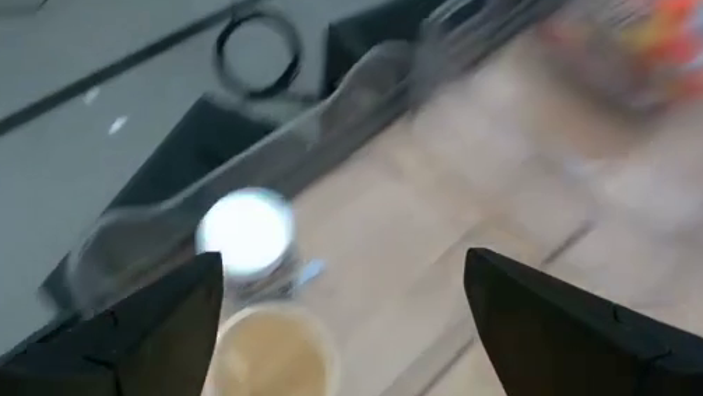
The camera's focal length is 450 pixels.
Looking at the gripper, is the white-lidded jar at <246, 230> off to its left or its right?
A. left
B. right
A

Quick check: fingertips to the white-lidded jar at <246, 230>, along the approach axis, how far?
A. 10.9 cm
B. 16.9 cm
A

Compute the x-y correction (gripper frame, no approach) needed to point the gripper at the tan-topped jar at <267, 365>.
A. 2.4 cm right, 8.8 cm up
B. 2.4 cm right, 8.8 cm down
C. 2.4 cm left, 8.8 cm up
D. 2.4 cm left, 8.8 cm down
D

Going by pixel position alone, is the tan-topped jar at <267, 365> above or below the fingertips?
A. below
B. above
A

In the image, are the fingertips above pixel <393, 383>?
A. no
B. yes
B

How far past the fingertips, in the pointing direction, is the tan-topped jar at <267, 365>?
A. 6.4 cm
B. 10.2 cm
A

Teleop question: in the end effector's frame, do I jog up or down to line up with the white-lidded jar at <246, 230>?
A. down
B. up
A

